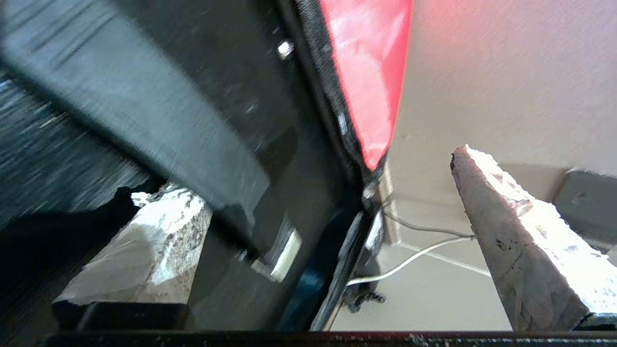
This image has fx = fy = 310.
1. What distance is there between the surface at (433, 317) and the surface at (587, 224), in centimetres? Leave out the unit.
35.2
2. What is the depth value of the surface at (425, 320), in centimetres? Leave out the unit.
66.3
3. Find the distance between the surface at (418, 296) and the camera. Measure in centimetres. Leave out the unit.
69.7
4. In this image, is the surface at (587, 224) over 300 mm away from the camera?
yes
